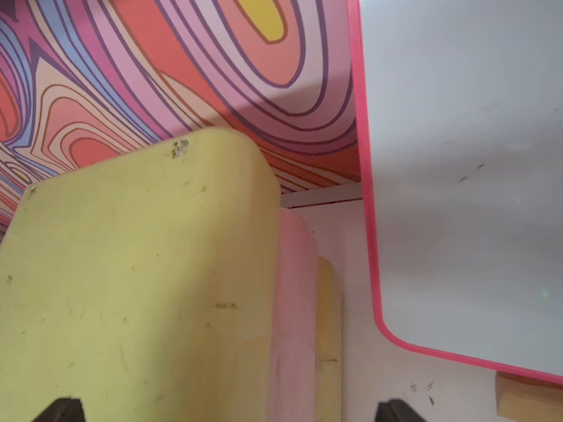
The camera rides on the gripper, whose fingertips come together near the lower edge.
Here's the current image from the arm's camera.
L/R offset to the whiteboard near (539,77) from the tips? -> It's 5.2 in right.
Need the vertical delta between the gripper's pointing axis and the whiteboard in end-effector coordinates. -> 3.1 in up in the wrist view.
Tool tip moves 2 in along its heading. Still short of the whiteboard afterwards? -> Yep.
